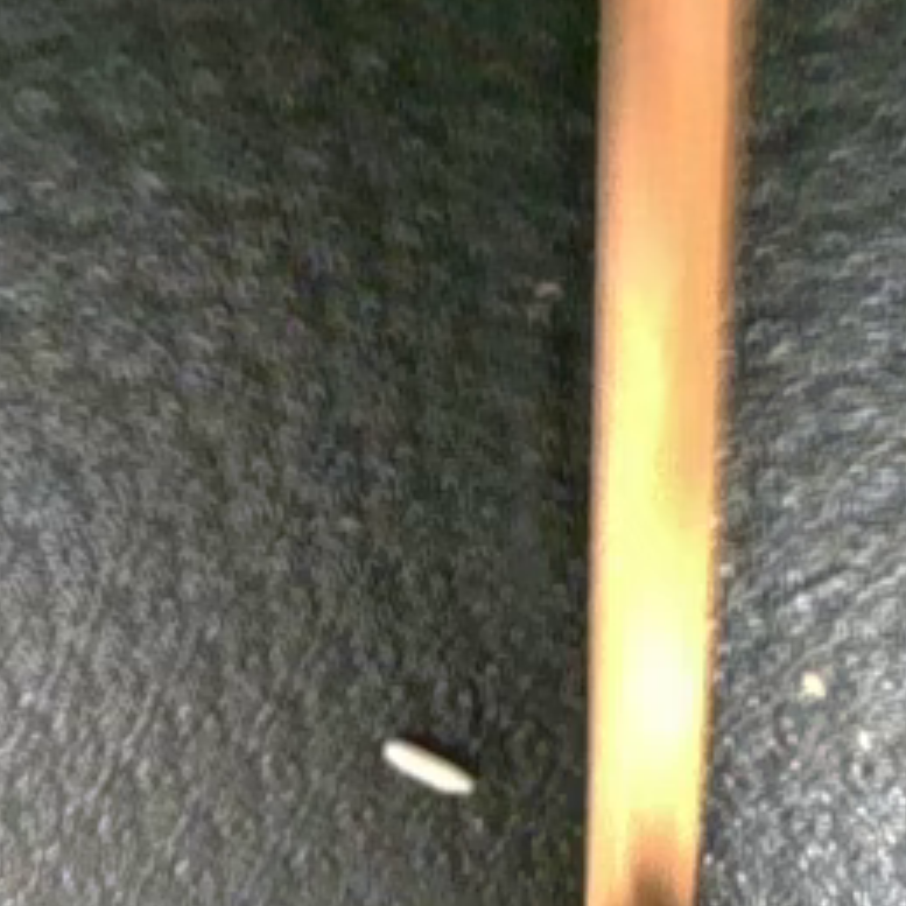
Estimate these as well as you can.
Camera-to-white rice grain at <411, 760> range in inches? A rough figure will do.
3
